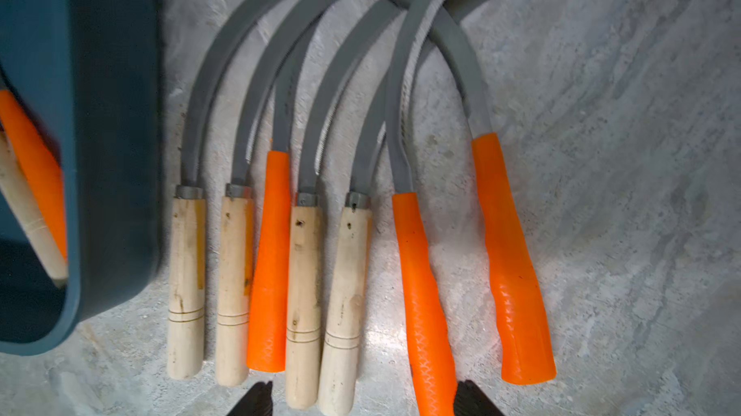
Question: Which side of the bright orange sickle handle at pixel 270,274 is the midpoint between the bright orange sickle handle at pixel 270,274 and the orange tapered sickle handle at pixel 40,166, right or left?
Answer: Left

Question: Sliding the orange tapered sickle handle at pixel 40,166 straight sideways in the image until it meets the wooden handle at pixel 349,279, which direction would it travel: left or right?
Answer: Right

Question: Would at least one of these be false in the camera view: 'the bright orange sickle handle at pixel 270,274 is right of the gripper', 'the gripper is left of the bright orange sickle handle at pixel 270,274'?
Answer: Yes

Question: Sliding a ruler held flat across the picture from its top edge downward, which of the wooden handle at pixel 349,279 or the orange tapered sickle handle at pixel 40,166 does the ruler reach first?
Answer: The orange tapered sickle handle

